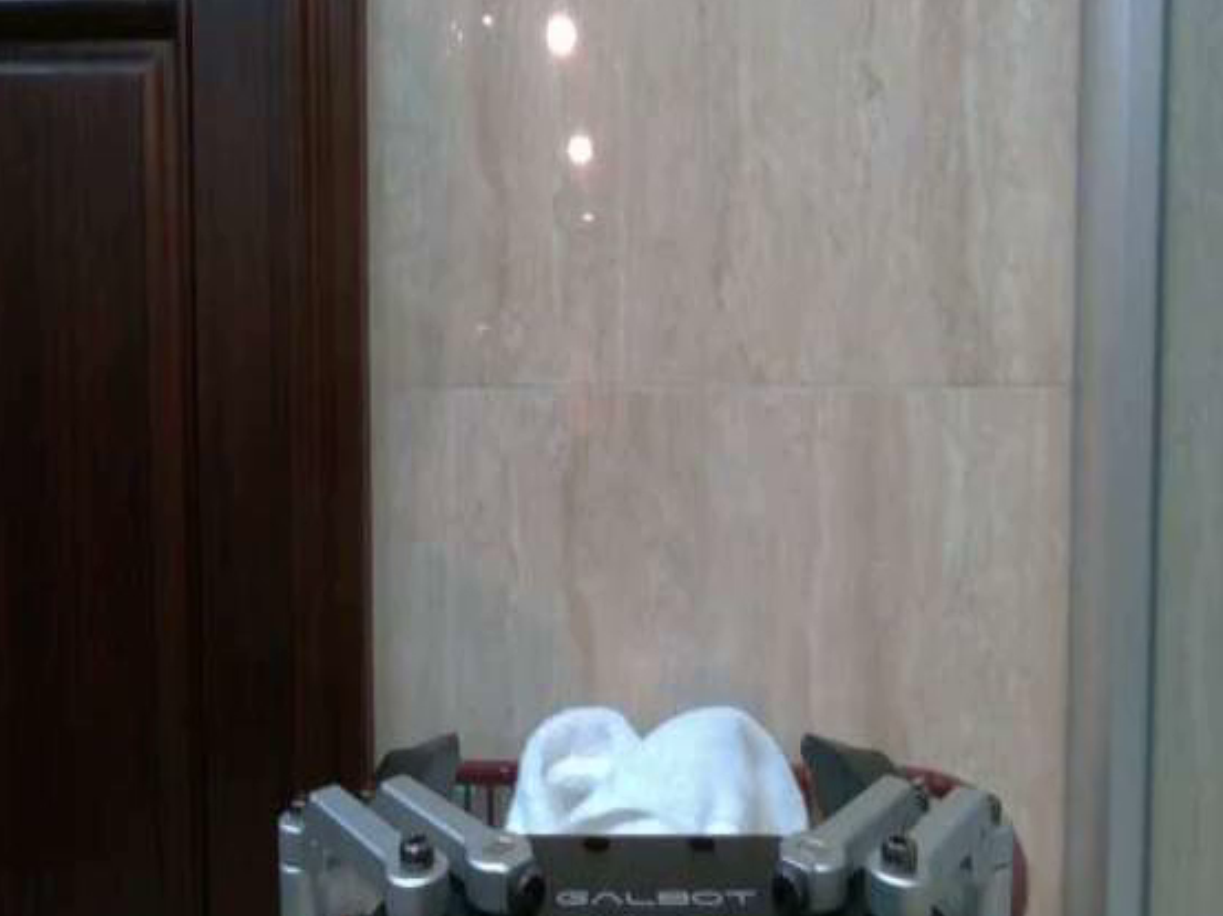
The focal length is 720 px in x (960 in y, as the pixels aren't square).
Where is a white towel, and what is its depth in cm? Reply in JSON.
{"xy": [653, 775], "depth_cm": 40.4}
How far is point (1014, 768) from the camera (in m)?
0.523
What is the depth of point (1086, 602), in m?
0.502
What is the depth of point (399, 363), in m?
0.522
